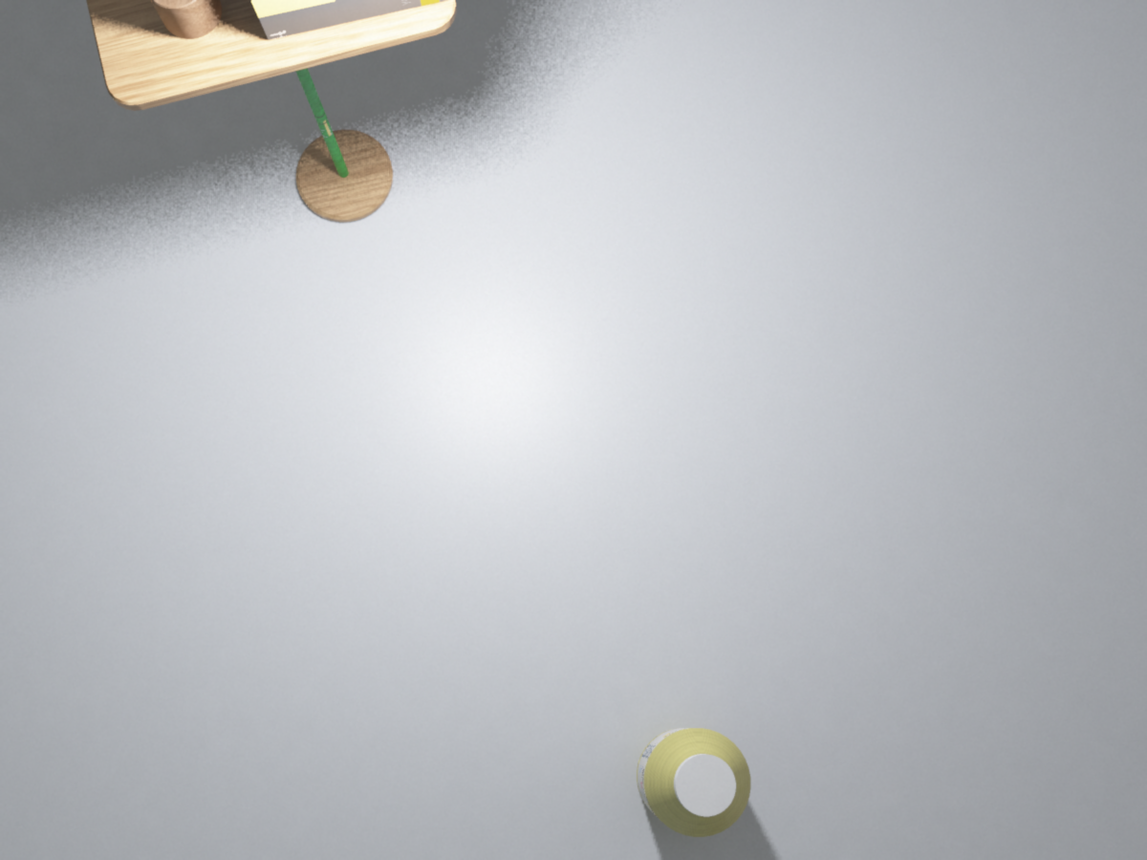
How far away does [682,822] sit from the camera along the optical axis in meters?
0.719

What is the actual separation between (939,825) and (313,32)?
569mm

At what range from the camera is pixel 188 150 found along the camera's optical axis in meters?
0.915

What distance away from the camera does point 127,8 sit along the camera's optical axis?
26.42 inches

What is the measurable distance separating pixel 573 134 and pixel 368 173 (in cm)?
13.7

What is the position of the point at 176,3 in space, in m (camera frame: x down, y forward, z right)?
(-0.196, 0.639, -0.183)

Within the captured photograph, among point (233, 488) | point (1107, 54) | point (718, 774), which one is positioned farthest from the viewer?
point (1107, 54)

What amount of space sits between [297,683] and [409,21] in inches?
15.78

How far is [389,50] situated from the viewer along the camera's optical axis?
931 millimetres

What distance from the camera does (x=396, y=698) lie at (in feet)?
2.758

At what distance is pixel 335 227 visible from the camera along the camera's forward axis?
0.904m

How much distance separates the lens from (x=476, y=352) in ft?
2.909

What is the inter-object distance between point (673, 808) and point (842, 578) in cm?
20.9

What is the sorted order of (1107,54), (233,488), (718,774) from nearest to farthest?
(718,774) < (233,488) < (1107,54)

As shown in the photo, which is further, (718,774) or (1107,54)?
(1107,54)

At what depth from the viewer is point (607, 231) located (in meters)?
0.904

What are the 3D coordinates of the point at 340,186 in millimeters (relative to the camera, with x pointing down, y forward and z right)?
(-158, 902, -151)

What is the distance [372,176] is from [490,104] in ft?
0.307

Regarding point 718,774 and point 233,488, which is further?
point 233,488

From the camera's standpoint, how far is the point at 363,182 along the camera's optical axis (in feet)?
2.960

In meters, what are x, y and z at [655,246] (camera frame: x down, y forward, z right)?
(-0.119, 0.902, 0.053)

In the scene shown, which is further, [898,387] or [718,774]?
[898,387]

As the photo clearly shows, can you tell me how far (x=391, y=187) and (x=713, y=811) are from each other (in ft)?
1.483
